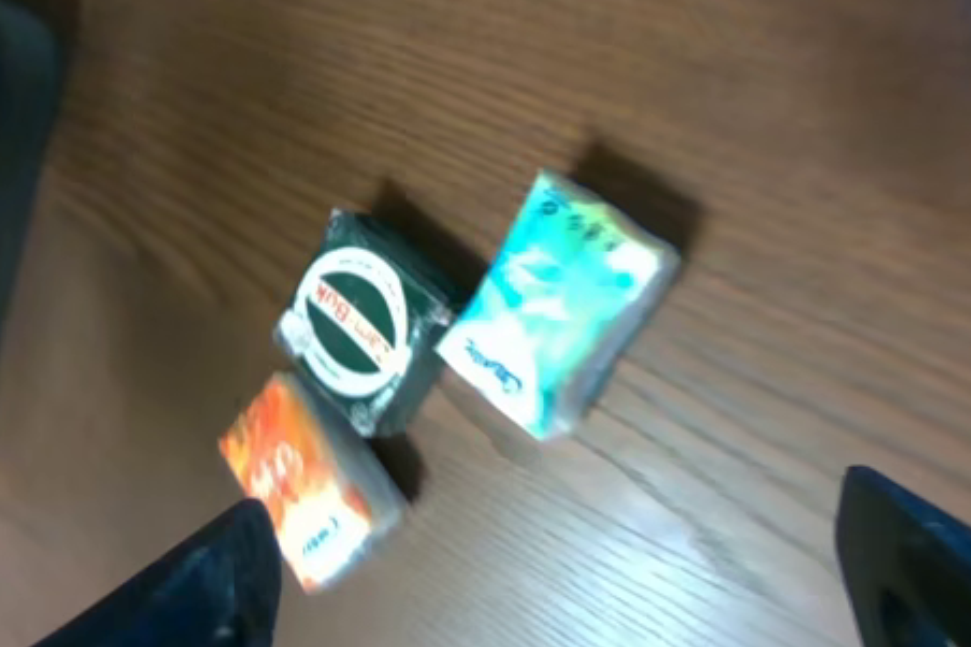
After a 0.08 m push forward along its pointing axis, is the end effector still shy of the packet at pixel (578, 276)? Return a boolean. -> true
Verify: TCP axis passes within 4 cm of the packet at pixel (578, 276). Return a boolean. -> true
